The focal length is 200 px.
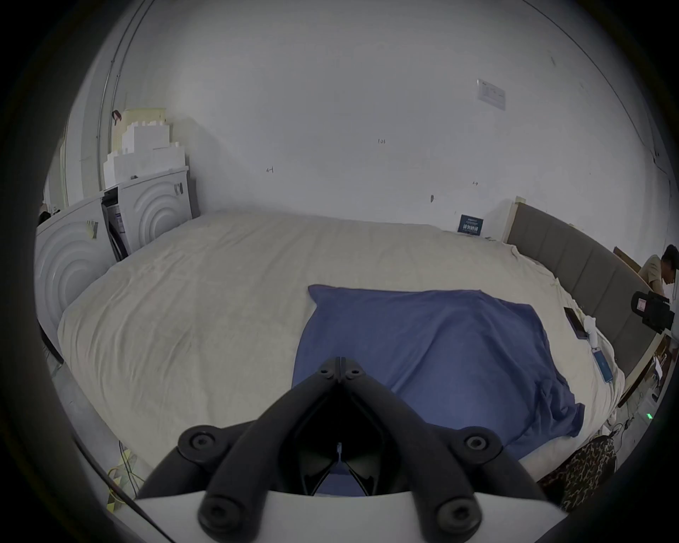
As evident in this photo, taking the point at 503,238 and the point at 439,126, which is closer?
the point at 439,126

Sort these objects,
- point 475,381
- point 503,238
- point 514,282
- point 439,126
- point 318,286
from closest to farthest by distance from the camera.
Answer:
point 475,381 < point 318,286 < point 514,282 < point 439,126 < point 503,238

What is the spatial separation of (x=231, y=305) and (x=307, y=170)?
93.3 cm

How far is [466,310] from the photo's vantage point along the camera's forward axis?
0.45 meters

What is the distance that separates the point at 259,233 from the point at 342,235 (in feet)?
1.19

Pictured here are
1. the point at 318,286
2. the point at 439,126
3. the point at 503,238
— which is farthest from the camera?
the point at 503,238

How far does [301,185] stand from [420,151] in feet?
2.38

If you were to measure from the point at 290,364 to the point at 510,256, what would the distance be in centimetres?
112.6

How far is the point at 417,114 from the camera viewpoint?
0.83 meters

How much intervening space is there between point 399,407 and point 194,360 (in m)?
0.38

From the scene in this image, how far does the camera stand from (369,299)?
48.0 centimetres

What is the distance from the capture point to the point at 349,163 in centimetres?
102.2

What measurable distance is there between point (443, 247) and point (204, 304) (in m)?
0.91

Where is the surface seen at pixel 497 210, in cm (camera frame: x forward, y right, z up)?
(102.7, 104.2, 41.3)

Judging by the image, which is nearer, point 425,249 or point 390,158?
point 425,249

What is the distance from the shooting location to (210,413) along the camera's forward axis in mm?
213

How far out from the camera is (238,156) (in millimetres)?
1036

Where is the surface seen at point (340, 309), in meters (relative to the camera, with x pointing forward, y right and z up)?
(0.442, 0.000, -0.083)

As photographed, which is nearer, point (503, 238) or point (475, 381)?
point (475, 381)

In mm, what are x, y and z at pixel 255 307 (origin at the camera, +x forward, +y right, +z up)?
(425, -191, -80)

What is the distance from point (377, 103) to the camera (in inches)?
32.58

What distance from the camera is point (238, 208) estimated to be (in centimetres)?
121.0

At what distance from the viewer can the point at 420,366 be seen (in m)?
0.32
